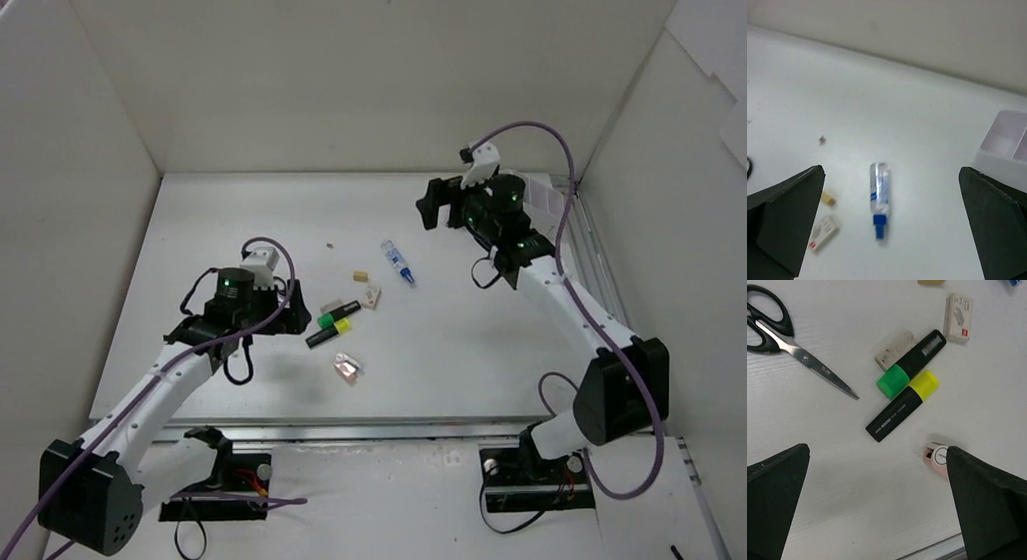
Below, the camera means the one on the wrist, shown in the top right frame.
What is the distance between the camera and the blue-tipped tube at [879, 198] in m? Answer in a sentence. From the viewpoint of this photo, the blue-tipped tube at [879, 198] is 0.383 m away.
I want to know how far the blue-tipped tube at [879, 198] is from the spot at pixel [786, 205]. I need it in m. Answer in a sentence. The vector from the blue-tipped tube at [879, 198] to the spot at pixel [786, 205] has a length of 0.294 m.
Depth of the spot at pixel [1004, 188] from the viewer in m? Answer in a sentence. Along the camera's viewing axis, the spot at pixel [1004, 188] is 0.099 m out.
Please report the distance between the lens and the spot at pixel [909, 99]. I need it in m. Answer in a sentence. The estimated depth of the spot at pixel [909, 99] from the camera is 0.506 m.
Verify: the spot at pixel [786, 205] has smaller depth from the camera than the spot at pixel [905, 95]. yes
